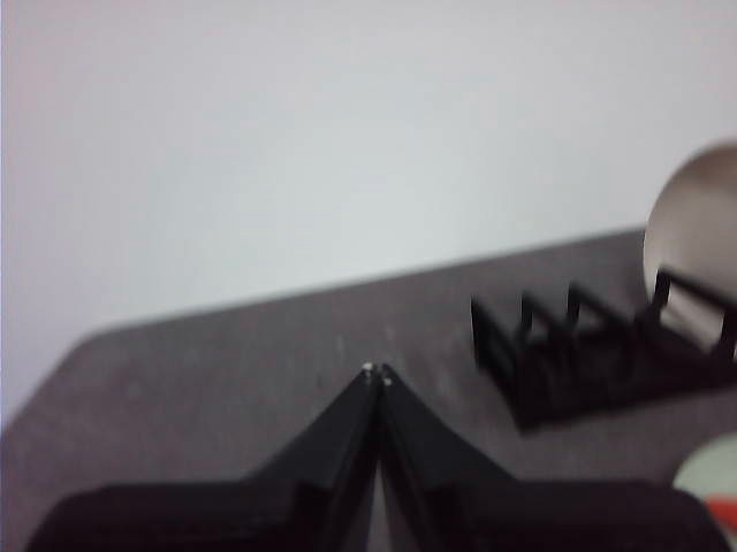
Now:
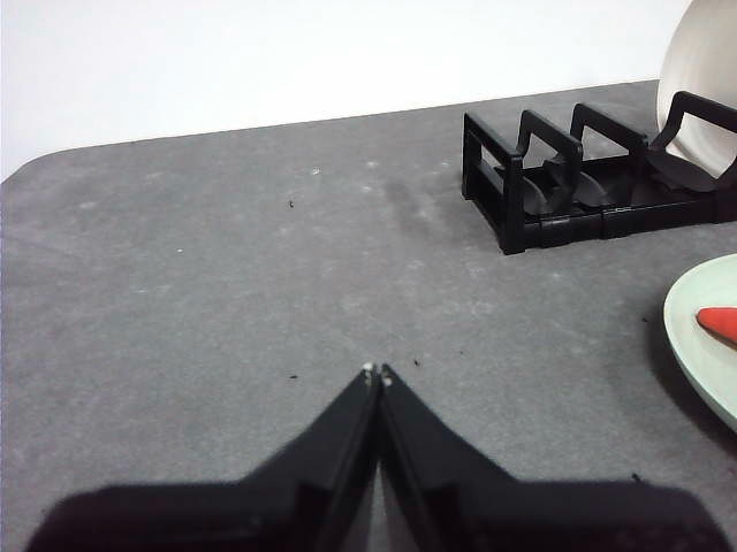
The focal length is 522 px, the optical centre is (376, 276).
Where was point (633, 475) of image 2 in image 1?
out of view
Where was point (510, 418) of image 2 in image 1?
out of view
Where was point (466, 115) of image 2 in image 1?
[473, 300]
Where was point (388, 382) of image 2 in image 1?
on the gripper
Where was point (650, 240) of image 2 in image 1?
[654, 413]
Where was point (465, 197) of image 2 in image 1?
[479, 368]
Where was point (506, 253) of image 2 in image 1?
[521, 432]
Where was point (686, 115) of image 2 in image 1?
[672, 285]
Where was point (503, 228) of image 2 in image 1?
[515, 402]
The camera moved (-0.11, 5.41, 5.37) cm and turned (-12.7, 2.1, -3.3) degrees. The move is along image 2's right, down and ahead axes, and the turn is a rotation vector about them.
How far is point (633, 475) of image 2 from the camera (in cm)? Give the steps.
Match in image 1: out of view, so can't triangulate
Estimated depth ≈ 23.9 cm
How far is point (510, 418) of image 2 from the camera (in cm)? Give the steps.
Match in image 1: out of view, so can't triangulate
Estimated depth ≈ 27.2 cm
